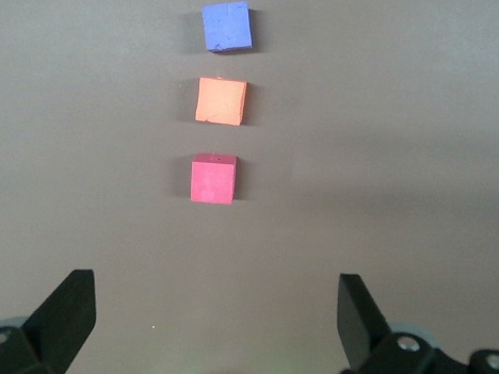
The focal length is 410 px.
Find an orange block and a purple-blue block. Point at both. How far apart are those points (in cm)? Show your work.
Orange block: pixel (222, 96), depth ≈ 56.9 cm
Purple-blue block: pixel (226, 19), depth ≈ 55.3 cm
Offset across the image ≈ 10.2 cm
Depth offset = 56.9 − 55.3 = 1.6 cm
Straight-line distance = √(offset across the image² + depth offset²) = √(10.2² + 1.6²) = 10.3 cm
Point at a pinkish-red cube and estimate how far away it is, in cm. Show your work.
Position in the image: (212, 179)
Edge pixels: (211, 203), (215, 154)
Apparent size = √((215 − 211)² + (203 − 154)²) = 49 px
True size ≈ 7.2 cm
Distance = focal length × true size / apparent size = 410 × 7.2 / 49 = 60.2 cm
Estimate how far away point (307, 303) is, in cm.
67.7
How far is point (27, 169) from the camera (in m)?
0.66
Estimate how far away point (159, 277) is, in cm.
67.9
